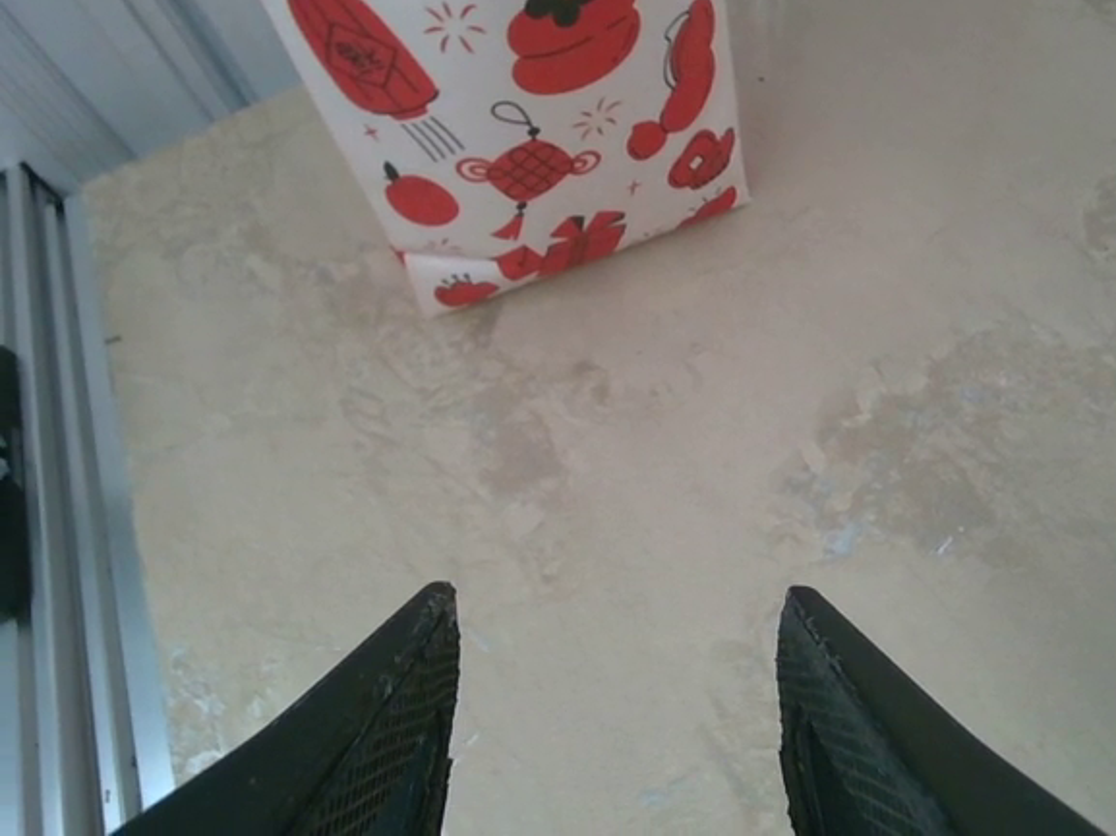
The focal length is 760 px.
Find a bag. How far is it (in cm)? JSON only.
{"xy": [513, 70], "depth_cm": 29.1}
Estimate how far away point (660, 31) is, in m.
0.314
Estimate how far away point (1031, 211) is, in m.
0.421
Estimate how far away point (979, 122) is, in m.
0.466
